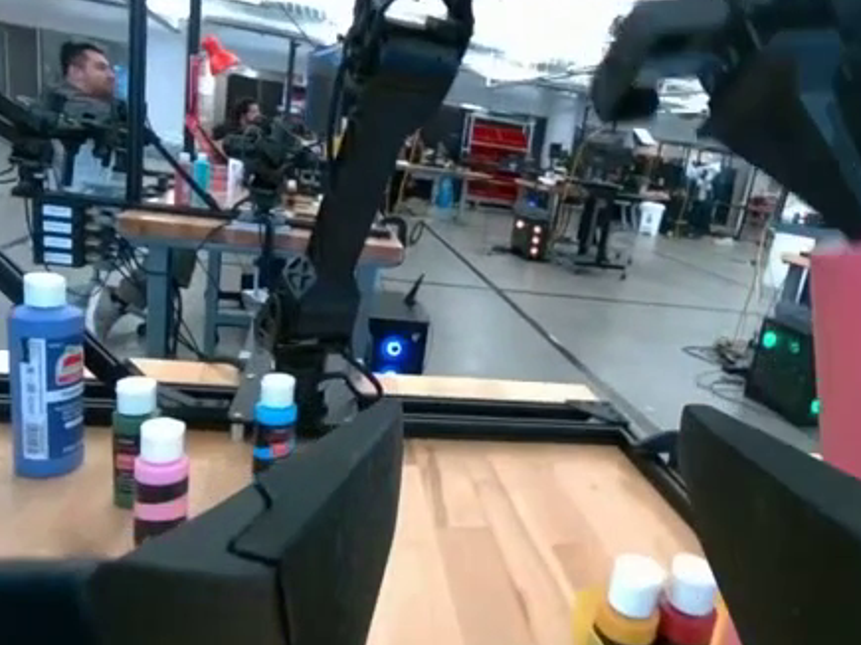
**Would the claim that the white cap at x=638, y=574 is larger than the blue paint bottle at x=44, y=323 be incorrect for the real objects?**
yes

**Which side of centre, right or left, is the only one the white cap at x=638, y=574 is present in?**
right

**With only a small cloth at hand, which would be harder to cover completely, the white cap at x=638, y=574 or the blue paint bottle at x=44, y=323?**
the blue paint bottle

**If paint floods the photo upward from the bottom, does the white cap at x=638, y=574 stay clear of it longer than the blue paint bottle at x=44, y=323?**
no

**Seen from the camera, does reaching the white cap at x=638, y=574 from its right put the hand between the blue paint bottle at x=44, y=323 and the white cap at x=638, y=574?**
no

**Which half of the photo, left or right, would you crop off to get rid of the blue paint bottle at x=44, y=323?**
left

